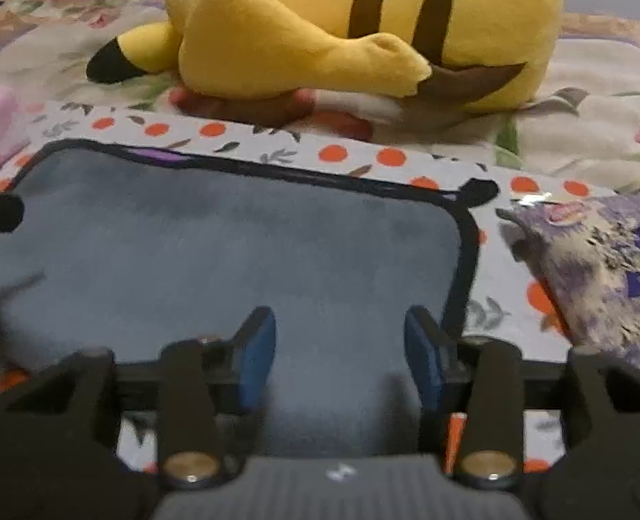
Which one's nearer, the spot at 174,266 or the spot at 122,65? Return JSON. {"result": "spot at 174,266"}
Is the spot at 109,263 more distant from the camera than 0.5 m? Return JSON. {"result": false}
Need depth of the spot at 304,323 from the camera. Measure in m. Return JSON. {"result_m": 0.224}
distance from camera to the spot at 217,255? Measure in m. Return JSON. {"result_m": 0.264}
depth of the spot at 278,260
Measure in m. Return JSON. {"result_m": 0.260}
